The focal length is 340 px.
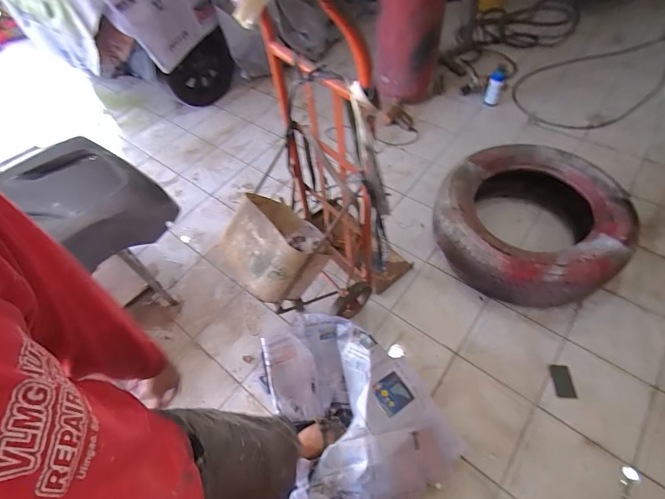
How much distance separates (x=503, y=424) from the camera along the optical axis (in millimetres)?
1143

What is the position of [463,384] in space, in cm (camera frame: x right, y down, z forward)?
(47.4, 48.6, 121.5)

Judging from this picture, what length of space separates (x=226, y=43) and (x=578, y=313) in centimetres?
244.2

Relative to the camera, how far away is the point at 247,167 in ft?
6.419

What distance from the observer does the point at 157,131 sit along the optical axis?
2202 mm

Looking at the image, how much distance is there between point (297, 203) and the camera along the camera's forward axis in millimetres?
1790

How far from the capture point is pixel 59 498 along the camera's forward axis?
203 millimetres

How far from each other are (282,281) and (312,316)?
359mm

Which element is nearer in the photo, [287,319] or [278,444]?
[278,444]

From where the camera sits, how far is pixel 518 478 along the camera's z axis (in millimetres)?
1066

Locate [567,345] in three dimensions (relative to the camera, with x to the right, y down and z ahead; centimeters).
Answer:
(88.6, 36.3, 127.1)

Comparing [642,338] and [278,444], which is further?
[642,338]

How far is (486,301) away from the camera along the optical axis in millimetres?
1394

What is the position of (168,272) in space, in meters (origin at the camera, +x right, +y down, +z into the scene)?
(-0.782, 0.110, 1.609)

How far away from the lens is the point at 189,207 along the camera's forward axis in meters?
1.865

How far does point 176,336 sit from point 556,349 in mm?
1508

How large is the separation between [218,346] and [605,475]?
4.603 ft

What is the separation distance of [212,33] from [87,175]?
4.898ft

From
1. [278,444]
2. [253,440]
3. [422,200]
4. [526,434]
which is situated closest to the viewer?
[253,440]

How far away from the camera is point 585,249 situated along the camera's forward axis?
124.4cm

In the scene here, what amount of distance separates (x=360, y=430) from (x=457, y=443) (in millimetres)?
331

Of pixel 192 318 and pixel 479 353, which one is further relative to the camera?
pixel 192 318

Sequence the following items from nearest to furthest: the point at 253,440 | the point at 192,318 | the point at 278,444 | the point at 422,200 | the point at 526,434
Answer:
the point at 253,440 → the point at 278,444 → the point at 526,434 → the point at 192,318 → the point at 422,200
